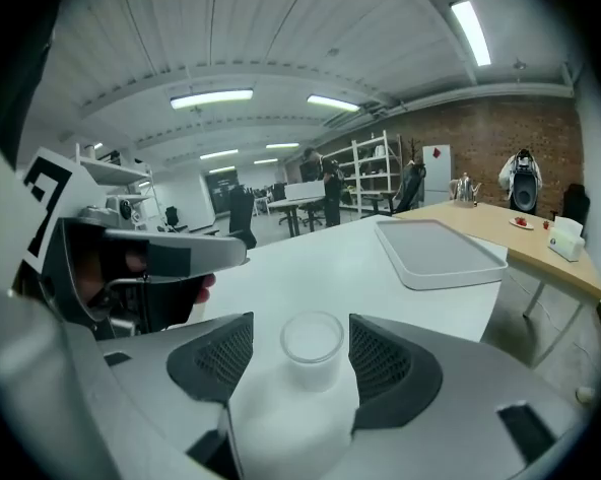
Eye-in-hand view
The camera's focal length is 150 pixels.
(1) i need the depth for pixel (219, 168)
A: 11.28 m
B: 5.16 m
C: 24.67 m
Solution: B
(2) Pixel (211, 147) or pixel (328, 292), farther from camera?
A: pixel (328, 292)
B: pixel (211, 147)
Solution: B
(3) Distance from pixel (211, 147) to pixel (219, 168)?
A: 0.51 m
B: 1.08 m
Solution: B
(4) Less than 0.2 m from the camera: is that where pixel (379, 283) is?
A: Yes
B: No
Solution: B
